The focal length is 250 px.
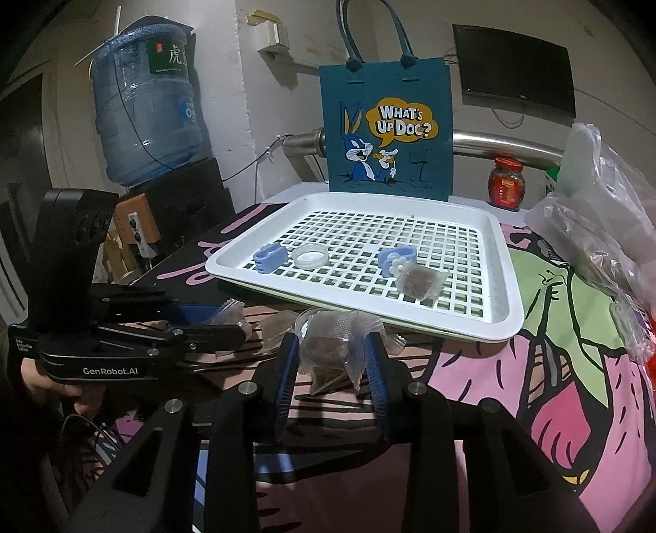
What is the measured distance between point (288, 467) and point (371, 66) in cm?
58.2

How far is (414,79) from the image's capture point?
340 millimetres

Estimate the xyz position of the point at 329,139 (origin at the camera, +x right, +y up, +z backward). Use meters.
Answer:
(-0.002, 0.283, -0.470)

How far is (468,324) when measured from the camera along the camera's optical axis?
0.150 m

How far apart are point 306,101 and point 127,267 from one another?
934 mm

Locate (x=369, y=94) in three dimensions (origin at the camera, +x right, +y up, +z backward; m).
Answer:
(0.077, 0.352, -0.397)

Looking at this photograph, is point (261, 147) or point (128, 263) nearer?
point (261, 147)

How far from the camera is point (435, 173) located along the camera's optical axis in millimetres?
416

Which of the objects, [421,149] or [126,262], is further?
[126,262]

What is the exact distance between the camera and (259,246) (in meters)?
0.328

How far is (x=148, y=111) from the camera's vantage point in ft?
1.071

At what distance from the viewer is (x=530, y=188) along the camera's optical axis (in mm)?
1110

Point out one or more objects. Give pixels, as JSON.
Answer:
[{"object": "big water bottle", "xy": [148, 103]}]

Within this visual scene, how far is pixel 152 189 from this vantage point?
389 mm

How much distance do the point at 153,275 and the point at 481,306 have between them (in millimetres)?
431

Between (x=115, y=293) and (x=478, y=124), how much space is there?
169.3 cm

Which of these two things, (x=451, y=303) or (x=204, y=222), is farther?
(x=204, y=222)

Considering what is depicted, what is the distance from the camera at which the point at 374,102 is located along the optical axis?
403 mm
